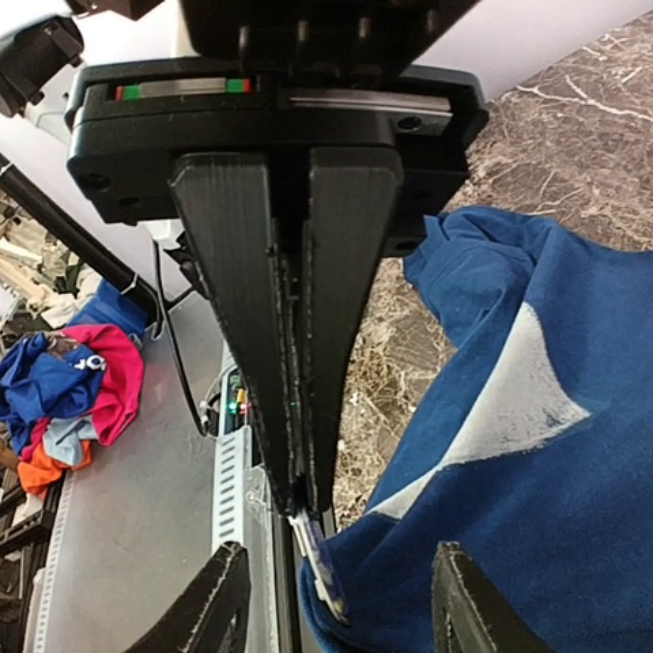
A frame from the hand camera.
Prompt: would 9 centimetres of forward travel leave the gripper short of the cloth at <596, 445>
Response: No.

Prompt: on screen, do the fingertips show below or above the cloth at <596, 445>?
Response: In the photo, the fingertips are below the cloth at <596, 445>.

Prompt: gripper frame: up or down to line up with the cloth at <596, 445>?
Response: Shift down.

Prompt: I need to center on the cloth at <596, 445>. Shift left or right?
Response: Right for the cloth at <596, 445>.

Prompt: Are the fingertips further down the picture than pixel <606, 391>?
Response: Yes.

